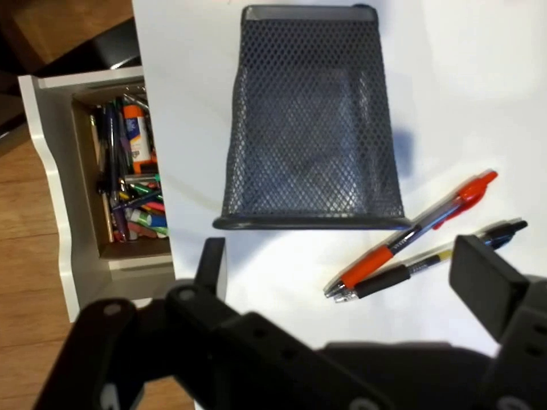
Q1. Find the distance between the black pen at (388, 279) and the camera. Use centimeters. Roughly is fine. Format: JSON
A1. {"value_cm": 29}

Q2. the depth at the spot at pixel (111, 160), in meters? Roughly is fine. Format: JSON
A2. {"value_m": 0.62}

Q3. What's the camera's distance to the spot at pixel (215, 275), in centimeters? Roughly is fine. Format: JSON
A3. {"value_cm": 13}

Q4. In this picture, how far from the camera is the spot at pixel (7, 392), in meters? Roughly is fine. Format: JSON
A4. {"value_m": 1.10}

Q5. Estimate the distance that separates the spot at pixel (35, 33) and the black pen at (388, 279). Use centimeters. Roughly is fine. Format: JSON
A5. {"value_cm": 105}

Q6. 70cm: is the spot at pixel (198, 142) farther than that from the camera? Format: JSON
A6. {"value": false}

